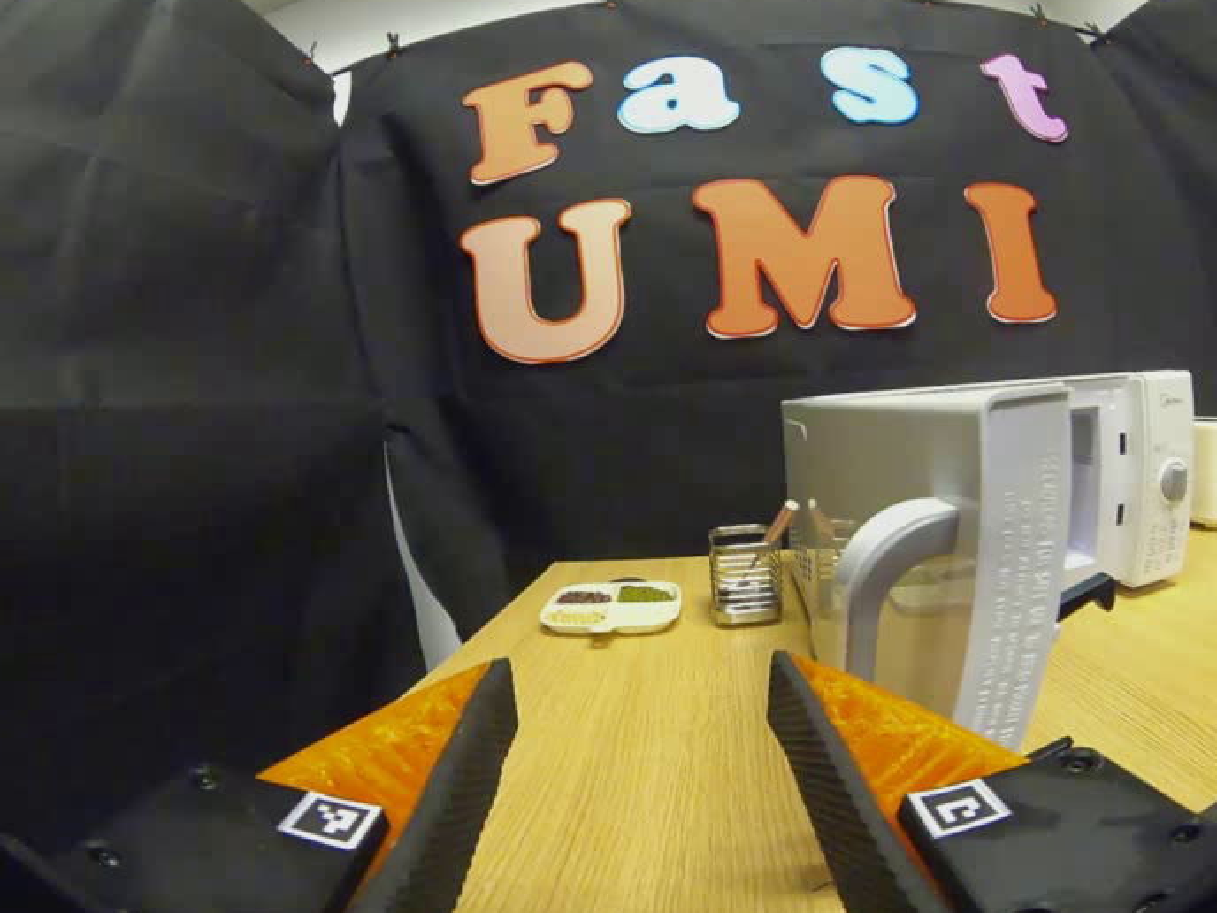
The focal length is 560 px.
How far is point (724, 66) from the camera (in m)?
0.92
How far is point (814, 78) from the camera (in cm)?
88.4
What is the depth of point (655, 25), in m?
0.95
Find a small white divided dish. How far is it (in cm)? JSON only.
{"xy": [572, 618], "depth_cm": 58.3}
